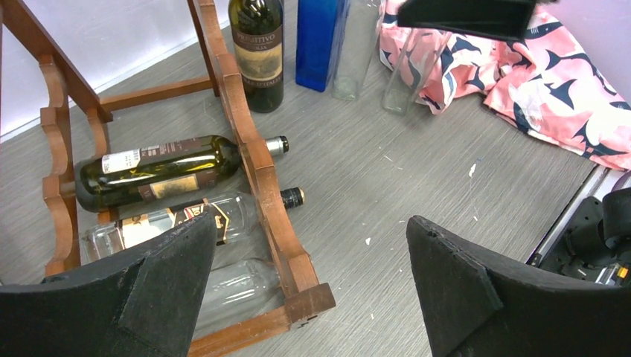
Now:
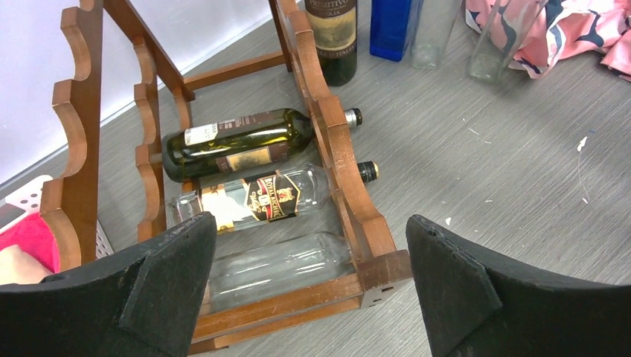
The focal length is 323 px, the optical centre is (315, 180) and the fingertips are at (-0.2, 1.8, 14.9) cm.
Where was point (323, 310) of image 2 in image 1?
[253, 340]
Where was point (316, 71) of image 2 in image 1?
[243, 111]
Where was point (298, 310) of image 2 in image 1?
[229, 346]
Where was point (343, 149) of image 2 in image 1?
[270, 189]
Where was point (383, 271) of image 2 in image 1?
[307, 305]
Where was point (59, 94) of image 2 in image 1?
out of view
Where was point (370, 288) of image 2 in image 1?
[296, 320]
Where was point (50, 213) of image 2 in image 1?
out of view
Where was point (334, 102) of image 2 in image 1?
[261, 144]
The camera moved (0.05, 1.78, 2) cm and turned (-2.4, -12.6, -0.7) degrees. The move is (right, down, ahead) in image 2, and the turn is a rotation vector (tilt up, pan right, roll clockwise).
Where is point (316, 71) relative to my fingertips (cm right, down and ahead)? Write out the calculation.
In image 1: (243, 111)
Lens distortion: small
With the camera's turn undone = (243, 111) rotated by (2.4, 12.6, 0.7) degrees = (316, 98)
Parallax in y = 98 - 71 = 27 px
Pixels from centre = 98 - 180 = -82 px
Depth = (focal length * move down - pixels from centre * move ahead) / parallax = (323 * 1.78 - (-82) * 2) / 27 = (574.94 - (-164)) / 27 = 738.94 / 27 = 27.4 cm
Right of the camera = (x - centre x) * depth / focal length = (316 - 315) * 27.4 / 323 = 0.1 cm
Down from the camera = (y - centre y) * depth / focal length = (71 - 180) * 27.4 / 323 = -9.2 cm
Offset = (right, down, depth) - fingertips = (0.1, -9.2, 27.4) - (-0.2, 1.8, 14.9) = (0.3, -11.0, 12.5) cm
Would the fingertips close on that exact spot? no
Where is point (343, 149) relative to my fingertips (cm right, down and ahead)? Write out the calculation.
In image 1: (270, 189)
Lens distortion: small
With the camera's turn undone = (270, 189) rotated by (2.4, 12.6, 0.7) degrees = (341, 175)
Parallax in y = 175 - 149 = 26 px
Pixels from centre = 175 - 180 = -5 px
Depth = (focal length * move down - pixels from centre * move ahead) / parallax = (323 * 1.78 - (-5) * 2) / 26 = (574.94 - (-10)) / 26 = 584.94 / 26 = 22.5 cm
Right of the camera = (x - centre x) * depth / focal length = (343 - 315) * 22.5 / 323 = 2.0 cm
Down from the camera = (y - centre y) * depth / focal length = (149 - 180) * 22.5 / 323 = -2.2 cm
Offset = (right, down, depth) - fingertips = (2.0, -2.2, 22.5) - (-0.2, 1.8, 14.9) = (2.2, -4.0, 7.6) cm
Would the fingertips close on that exact spot? no
